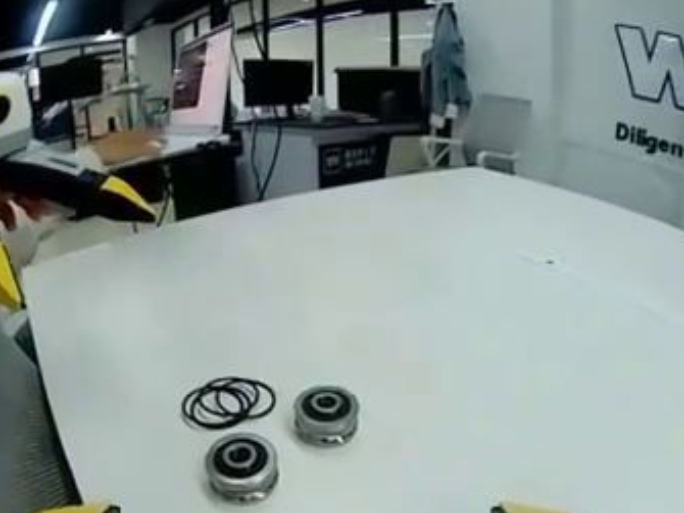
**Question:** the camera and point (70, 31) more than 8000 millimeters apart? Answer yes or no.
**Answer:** no

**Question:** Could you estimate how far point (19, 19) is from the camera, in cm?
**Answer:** 322.6 centimeters

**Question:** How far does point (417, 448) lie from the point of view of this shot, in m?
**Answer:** 0.254 meters

